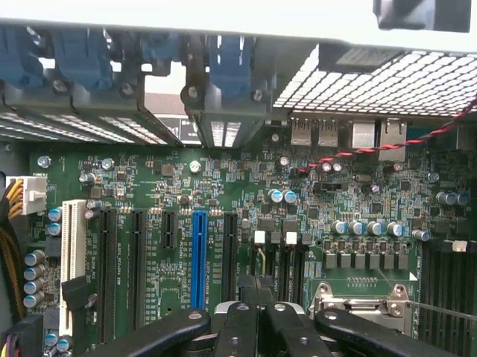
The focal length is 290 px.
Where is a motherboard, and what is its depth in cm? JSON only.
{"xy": [165, 226], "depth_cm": 19.4}
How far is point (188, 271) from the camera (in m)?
0.203
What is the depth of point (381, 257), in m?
0.206
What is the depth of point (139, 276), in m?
0.198
